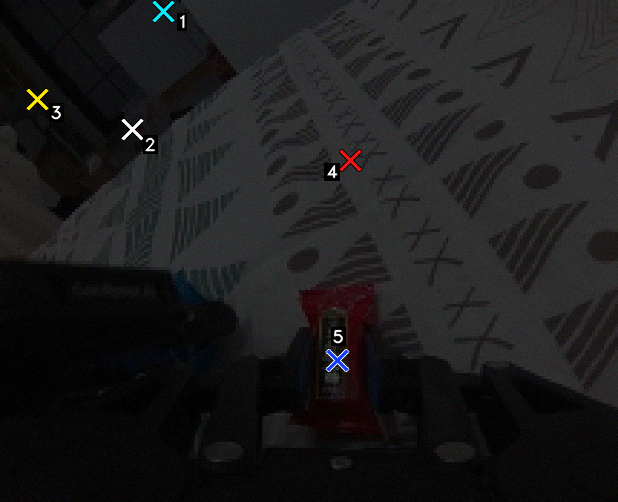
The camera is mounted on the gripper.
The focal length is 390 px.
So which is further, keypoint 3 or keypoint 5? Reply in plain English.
It would be keypoint 3.
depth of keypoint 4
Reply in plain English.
0.24m from the camera.
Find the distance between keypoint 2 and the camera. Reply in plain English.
Estimated at 2.56m.
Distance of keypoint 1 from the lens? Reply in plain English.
Roughly 2.05m from the viewpoint.
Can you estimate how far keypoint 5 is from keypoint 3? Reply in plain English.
It comes to 3.52m.
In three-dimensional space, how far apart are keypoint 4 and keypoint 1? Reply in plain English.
My estimate is 2.52m.
